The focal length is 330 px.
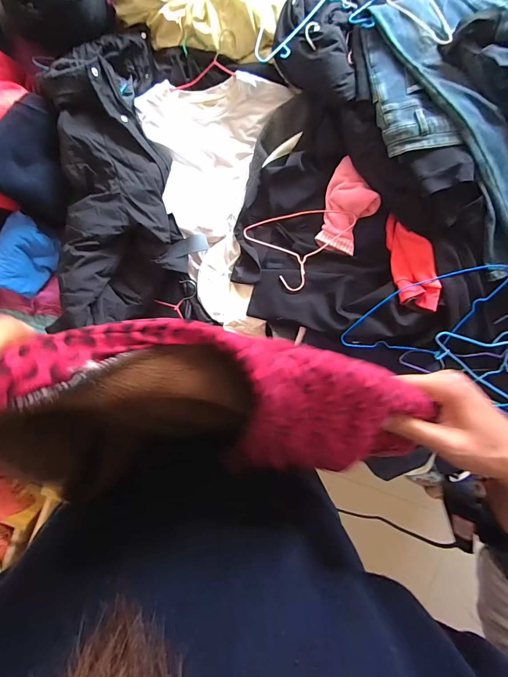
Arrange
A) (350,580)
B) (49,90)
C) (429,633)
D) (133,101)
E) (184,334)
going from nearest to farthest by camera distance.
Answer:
(184,334)
(429,633)
(350,580)
(49,90)
(133,101)

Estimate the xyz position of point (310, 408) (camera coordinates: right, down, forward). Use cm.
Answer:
(4.7, 5.7, 29.2)

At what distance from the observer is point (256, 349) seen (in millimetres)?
232

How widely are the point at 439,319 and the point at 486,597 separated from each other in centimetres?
54.3

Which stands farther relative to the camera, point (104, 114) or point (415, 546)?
point (104, 114)

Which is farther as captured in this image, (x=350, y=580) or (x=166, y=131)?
(x=166, y=131)

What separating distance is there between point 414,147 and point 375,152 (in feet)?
0.29

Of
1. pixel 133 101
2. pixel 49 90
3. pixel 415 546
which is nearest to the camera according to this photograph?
pixel 415 546

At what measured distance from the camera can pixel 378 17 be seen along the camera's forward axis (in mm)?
667

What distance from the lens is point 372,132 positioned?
0.73 metres

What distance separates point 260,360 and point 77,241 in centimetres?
71.1

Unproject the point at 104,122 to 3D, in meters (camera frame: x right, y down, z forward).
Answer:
(-0.345, -0.498, 0.713)

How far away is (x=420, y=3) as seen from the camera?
686mm

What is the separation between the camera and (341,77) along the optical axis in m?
0.71

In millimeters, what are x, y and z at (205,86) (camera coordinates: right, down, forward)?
(-124, -644, 798)

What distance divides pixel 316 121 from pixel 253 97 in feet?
0.56

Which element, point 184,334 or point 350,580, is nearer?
point 184,334

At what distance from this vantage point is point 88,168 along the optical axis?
724mm

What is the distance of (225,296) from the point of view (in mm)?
909

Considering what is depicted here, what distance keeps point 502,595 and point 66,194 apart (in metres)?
1.00

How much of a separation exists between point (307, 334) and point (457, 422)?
1.826 ft

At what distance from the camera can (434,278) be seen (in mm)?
777

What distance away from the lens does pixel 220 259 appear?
89.7 centimetres
